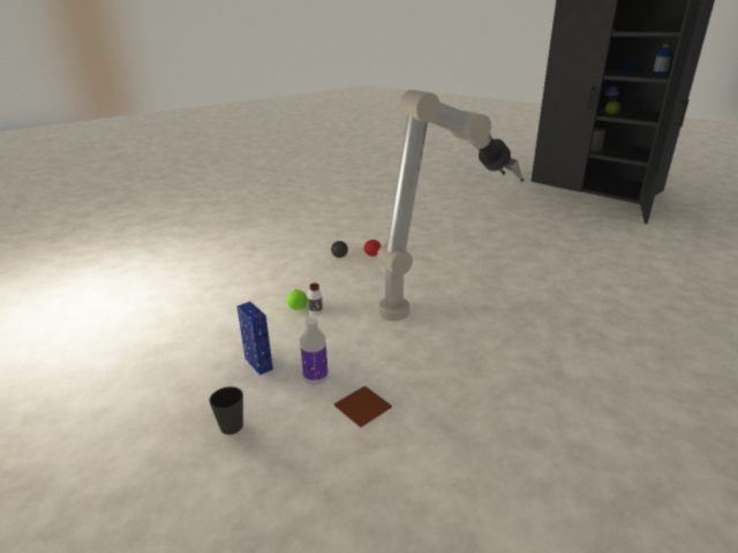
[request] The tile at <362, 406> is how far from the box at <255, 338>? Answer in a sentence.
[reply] It's about 314 mm.
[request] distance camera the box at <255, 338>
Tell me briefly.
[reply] 1223 mm, roughly.
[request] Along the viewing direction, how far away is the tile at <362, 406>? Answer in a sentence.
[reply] I'd say 1160 mm.
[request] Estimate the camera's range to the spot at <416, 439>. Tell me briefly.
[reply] Depth: 1072 mm.
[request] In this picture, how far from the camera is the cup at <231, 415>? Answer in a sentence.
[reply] That's 1060 mm.
